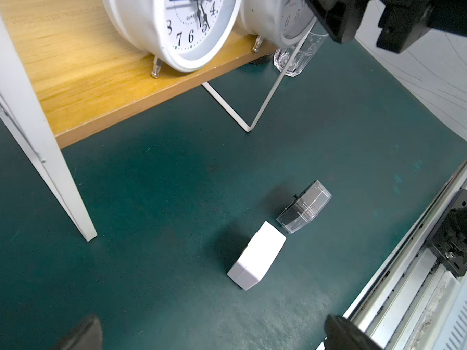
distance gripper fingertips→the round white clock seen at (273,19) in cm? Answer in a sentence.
The round white clock seen at (273,19) sits 21.8 centimeters from the gripper's fingertips.
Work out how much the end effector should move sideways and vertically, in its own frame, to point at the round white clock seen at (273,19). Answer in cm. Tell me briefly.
It's 4.7 centimeters right and 12.7 centimeters up.
